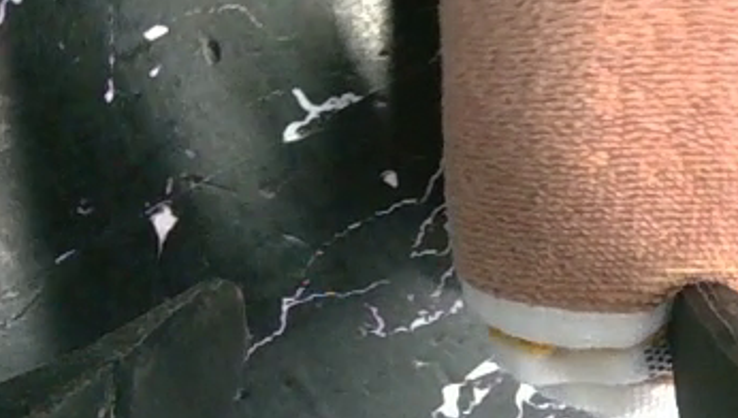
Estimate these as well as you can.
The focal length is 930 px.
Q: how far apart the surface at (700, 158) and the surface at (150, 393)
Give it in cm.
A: 8.5 centimeters
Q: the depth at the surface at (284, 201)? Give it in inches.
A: 7.1 inches
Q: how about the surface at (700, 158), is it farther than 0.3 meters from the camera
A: nope
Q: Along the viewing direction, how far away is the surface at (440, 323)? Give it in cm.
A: 19.3 centimeters
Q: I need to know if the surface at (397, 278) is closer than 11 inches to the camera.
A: yep
